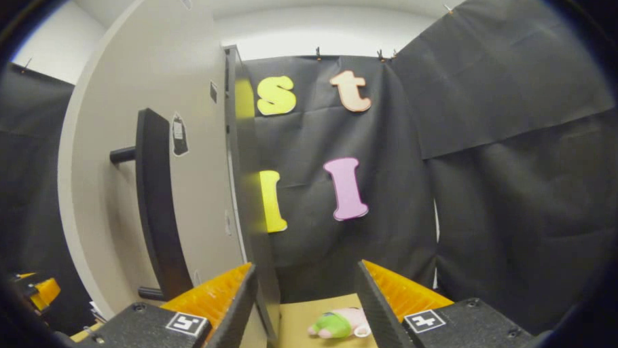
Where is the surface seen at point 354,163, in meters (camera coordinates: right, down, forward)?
(0.211, -0.056, 0.995)

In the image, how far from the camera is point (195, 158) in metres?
0.305

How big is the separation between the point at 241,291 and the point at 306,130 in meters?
0.977

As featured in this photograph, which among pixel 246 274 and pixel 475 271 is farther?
pixel 475 271

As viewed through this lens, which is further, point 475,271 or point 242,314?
point 475,271

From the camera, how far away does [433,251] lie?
0.929m

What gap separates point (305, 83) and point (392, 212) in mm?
866

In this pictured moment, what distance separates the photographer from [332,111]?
3.432 feet

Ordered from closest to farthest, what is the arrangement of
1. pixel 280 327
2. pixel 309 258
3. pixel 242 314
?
1. pixel 242 314
2. pixel 280 327
3. pixel 309 258

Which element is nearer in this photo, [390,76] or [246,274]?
[246,274]

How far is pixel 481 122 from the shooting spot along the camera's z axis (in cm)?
64.9

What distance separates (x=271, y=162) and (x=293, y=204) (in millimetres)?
241

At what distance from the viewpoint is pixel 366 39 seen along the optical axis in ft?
3.754

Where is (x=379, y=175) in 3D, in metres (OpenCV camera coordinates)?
(0.333, 0.004, 0.992)

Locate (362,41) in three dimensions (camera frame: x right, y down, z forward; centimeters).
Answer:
(35.3, -97.4, 113.9)

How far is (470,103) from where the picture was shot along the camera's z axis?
26.70 inches

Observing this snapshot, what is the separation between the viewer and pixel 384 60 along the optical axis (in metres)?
1.112

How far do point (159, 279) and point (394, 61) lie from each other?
143.1 centimetres

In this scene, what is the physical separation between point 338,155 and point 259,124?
1.379 ft

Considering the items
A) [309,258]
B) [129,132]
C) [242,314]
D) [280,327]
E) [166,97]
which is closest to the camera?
[242,314]

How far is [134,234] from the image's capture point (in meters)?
0.137

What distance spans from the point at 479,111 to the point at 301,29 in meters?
1.166

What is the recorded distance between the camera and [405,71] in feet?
3.296
